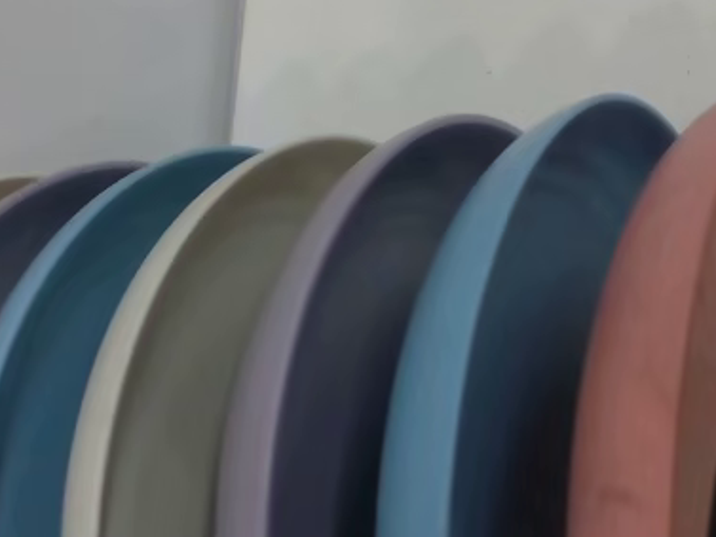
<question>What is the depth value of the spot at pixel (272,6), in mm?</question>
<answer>around 512 mm</answer>
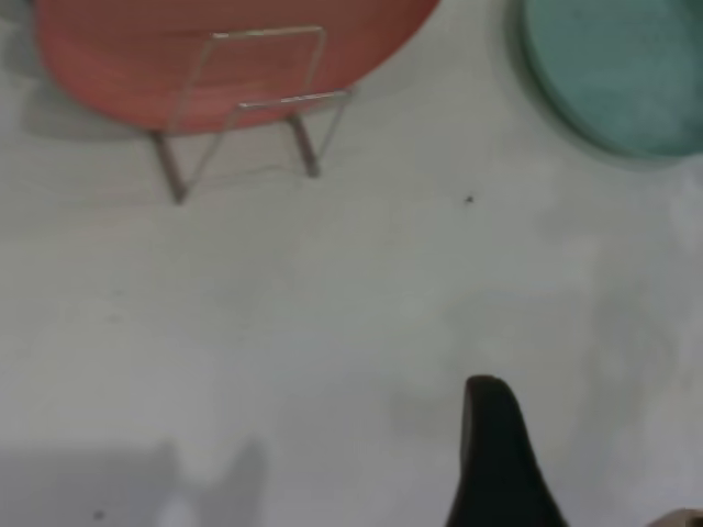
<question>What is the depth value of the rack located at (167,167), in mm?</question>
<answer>around 389 mm</answer>
